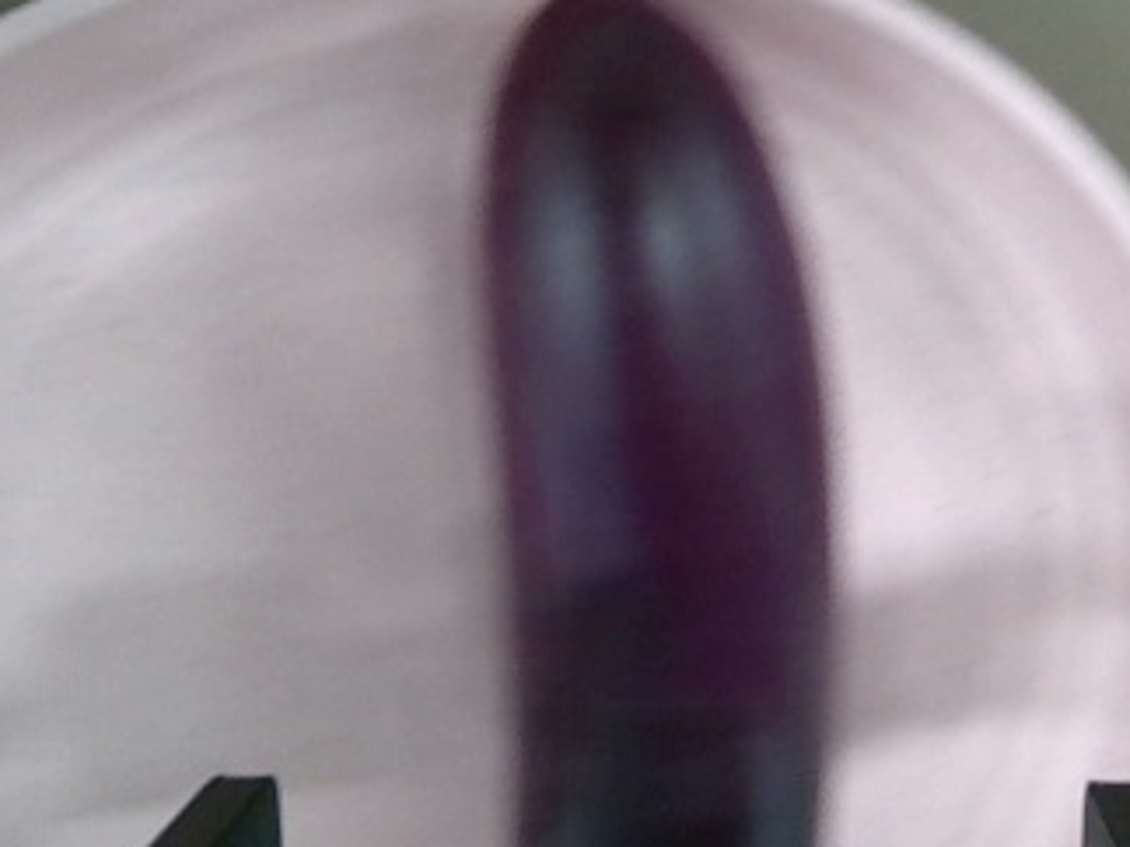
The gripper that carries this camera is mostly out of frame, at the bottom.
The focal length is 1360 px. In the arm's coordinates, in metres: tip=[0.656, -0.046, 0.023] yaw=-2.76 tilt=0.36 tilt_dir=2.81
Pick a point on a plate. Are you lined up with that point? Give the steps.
Plate: pixel (68, 407)
Where the gripper would land: (688, 811)
Error right in the image: about -0.064 m
Error up in the image: about 0.053 m
Image right, in the arm's axes = (cos(yaw), sin(yaw)) = (cos(-2.76), sin(-2.76)) = (-0.928, -0.372)
Image up, in the arm's axes = (-sin(yaw), cos(yaw)) = (0.372, -0.928)
Move = error right * image right + error up * image up = -0.064 * (-0.928, -0.372) + 0.053 * (0.372, -0.928) = (0.079, -0.025) m
Goal = tip + move = (0.656, -0.046) + (0.079, -0.025) = (0.735, -0.071) m
Distance to move = sqrt(0.079^2 + (-0.025)^2) = 0.083 m
Lined up (within 0.02 m)? 0.083 >= 0.02, so no
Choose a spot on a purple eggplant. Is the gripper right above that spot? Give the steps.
Purple eggplant: pixel (648, 316)
Where the gripper would land: (688, 811)
Error right in the image: about -0.002 m
Error up in the image: about 0.063 m
Image right, in the arm's axes = (cos(yaw), sin(yaw)) = (cos(-2.76), sin(-2.76)) = (-0.928, -0.372)
Image up, in the arm's axes = (-sin(yaw), cos(yaw)) = (0.372, -0.928)
Move = error right * image right + error up * image up = -0.002 * (-0.928, -0.372) + 0.063 * (0.372, -0.928) = (0.025, -0.058) m
Goal = tip + move = (0.656, -0.046) + (0.025, -0.058) = (0.681, -0.104) m
Distance to move = sqrt(0.025^2 + (-0.058)^2) = 0.063 m
Lined up (within 0.02 m)? 0.063 >= 0.02, so no
